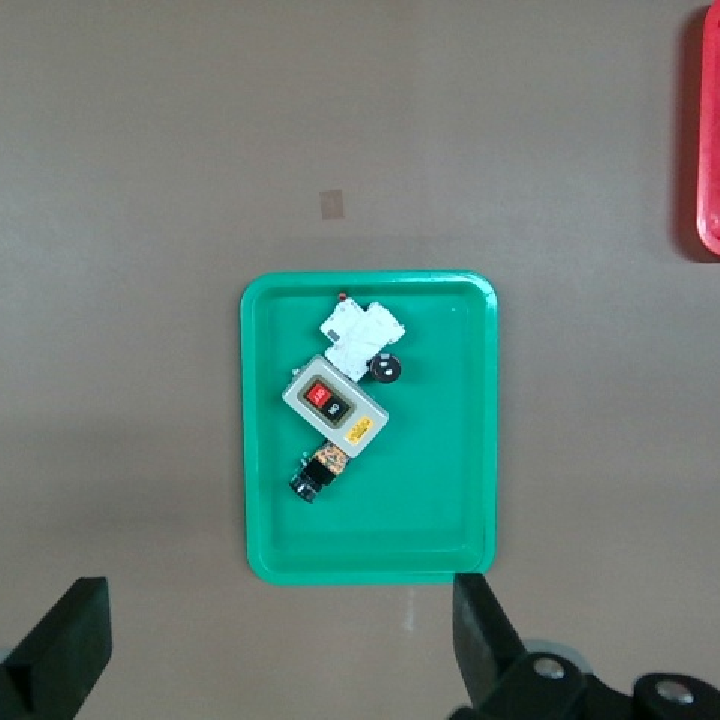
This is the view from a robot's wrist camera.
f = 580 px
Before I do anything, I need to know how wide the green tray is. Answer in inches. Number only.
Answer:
10
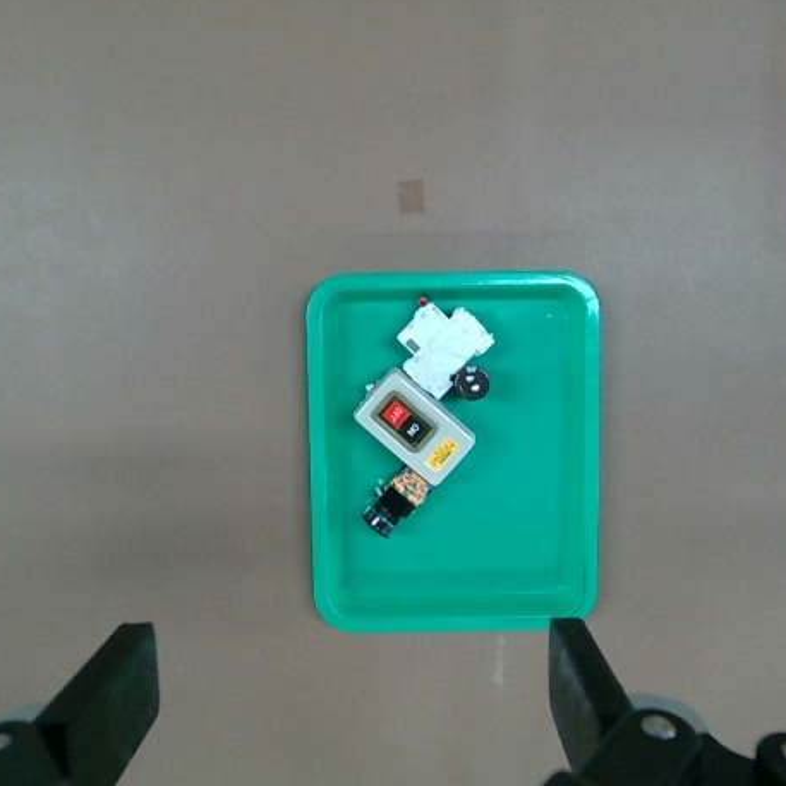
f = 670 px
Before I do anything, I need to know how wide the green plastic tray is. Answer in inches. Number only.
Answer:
10
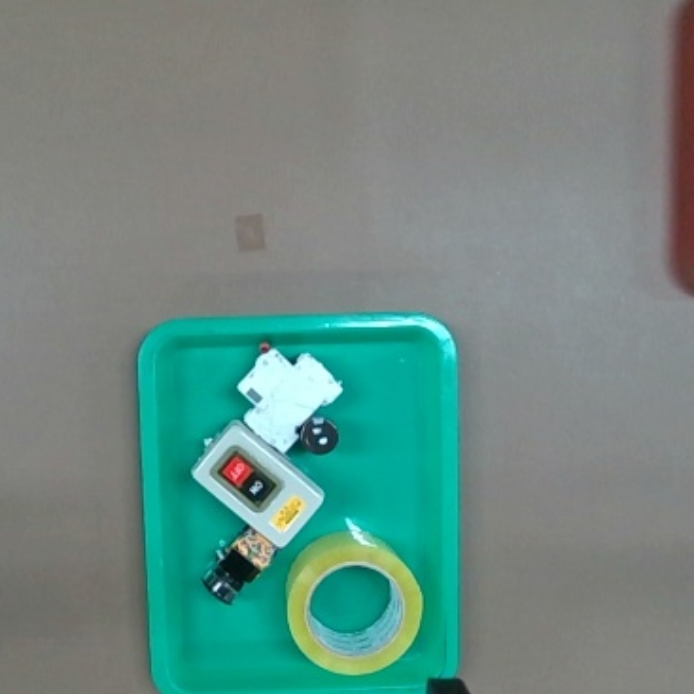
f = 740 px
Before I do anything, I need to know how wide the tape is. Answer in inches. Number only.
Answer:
4
